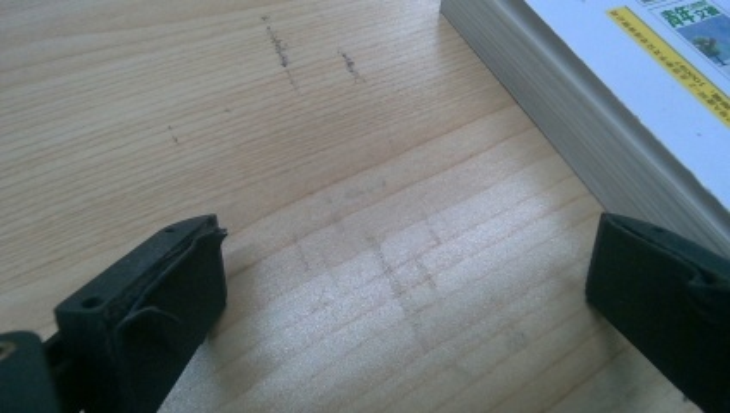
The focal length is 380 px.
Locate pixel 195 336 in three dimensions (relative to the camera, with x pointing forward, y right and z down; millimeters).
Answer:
(75, -34, 26)

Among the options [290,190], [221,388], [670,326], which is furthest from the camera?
[290,190]

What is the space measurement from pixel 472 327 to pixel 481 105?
0.238 feet

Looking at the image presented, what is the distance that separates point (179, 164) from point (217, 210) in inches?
0.87

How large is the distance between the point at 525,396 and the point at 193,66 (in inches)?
5.77

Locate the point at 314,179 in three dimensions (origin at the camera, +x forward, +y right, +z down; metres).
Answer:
(0.113, -0.016, -0.008)

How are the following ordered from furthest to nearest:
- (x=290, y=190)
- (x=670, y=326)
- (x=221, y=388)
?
1. (x=290, y=190)
2. (x=221, y=388)
3. (x=670, y=326)

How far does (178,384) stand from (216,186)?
0.05 m

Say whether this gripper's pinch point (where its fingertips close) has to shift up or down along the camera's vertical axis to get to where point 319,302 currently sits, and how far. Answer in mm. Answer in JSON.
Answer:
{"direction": "down", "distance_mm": 17}

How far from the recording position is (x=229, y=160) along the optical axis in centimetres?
11.7

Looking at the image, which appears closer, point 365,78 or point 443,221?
point 443,221

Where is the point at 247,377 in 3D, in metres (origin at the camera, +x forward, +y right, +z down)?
(0.090, -0.029, 0.041)

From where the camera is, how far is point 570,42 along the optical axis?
0.333 ft

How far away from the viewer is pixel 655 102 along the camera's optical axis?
9.4cm

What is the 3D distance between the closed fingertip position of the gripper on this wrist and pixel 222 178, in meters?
0.06

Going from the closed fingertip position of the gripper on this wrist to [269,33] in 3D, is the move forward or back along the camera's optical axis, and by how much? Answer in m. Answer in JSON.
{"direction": "forward", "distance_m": 0.028}

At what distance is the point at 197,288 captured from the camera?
0.244 feet

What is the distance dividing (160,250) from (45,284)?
0.06 m

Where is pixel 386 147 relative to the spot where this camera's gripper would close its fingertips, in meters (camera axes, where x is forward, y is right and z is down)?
(0.005, -0.003, -0.026)

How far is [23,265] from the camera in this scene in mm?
103

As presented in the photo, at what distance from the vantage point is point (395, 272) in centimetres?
10.1

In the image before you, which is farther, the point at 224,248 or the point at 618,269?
the point at 224,248

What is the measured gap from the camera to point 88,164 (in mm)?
117

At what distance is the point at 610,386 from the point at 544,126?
2.92 inches

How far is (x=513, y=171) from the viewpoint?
11.4cm

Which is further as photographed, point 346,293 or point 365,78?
point 365,78

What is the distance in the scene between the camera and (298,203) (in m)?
0.11
